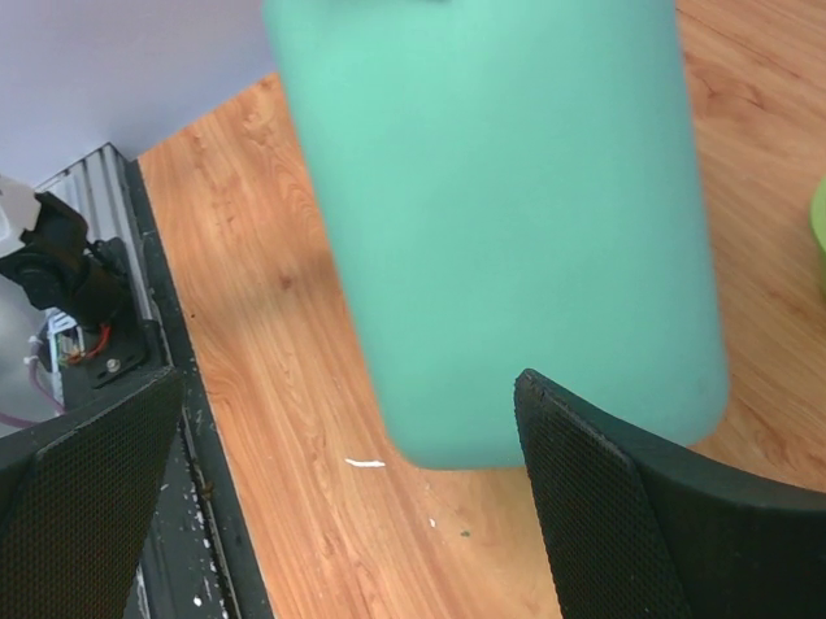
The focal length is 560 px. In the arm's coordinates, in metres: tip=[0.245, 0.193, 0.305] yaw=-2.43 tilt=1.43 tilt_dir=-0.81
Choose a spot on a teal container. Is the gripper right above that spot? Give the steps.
Teal container: pixel (490, 113)
Where the gripper would land: (483, 551)
Offset right in the image ≈ 0.049 m
Offset up in the image ≈ 0.130 m
Image right, in the arm's axes = (cos(yaw), sin(yaw)) = (cos(-2.43), sin(-2.43)) = (-0.757, -0.653)
Image up, in the arm's axes = (-sin(yaw), cos(yaw)) = (0.653, -0.757)
Move = offset right · image right + offset up · image up = 0.049 · (-0.757, -0.653) + 0.130 · (0.653, -0.757) = (0.048, -0.130) m
Goal = tip + move = (0.245, 0.193) + (0.048, -0.130) = (0.293, 0.063) m
Length of the move = √(0.048² + (-0.130)²) = 0.139 m
Lined up (within 0.02 m)? 0.139 ≥ 0.02, so no
